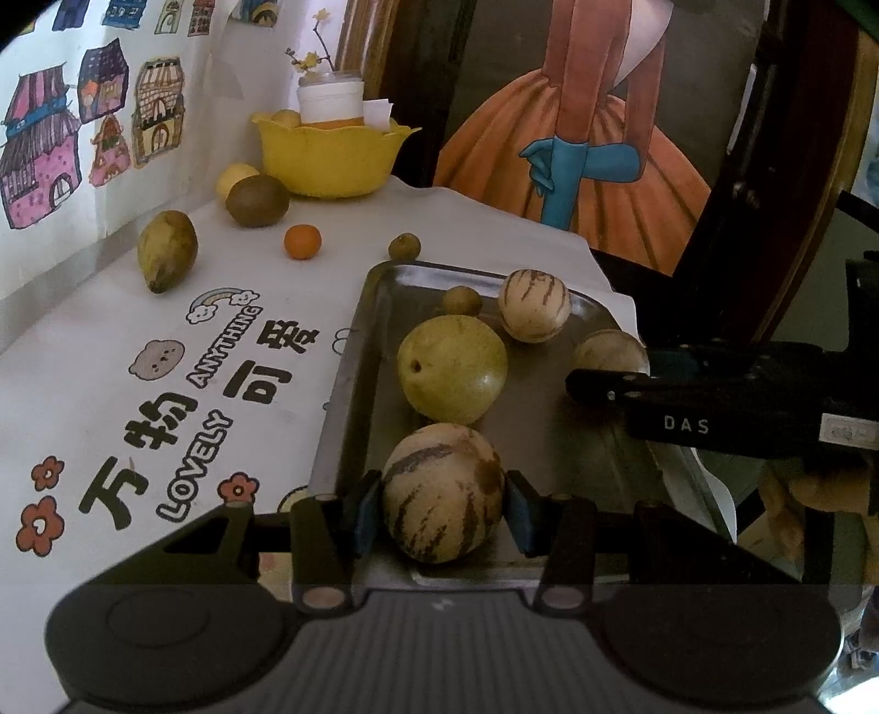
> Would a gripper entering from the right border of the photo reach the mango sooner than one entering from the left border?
no
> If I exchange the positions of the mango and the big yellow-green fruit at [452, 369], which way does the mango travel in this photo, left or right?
right
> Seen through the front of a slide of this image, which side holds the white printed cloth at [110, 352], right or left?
left
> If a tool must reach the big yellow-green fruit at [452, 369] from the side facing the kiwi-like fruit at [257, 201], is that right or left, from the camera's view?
left
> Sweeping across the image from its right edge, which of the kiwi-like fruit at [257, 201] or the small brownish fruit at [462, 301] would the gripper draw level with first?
the small brownish fruit
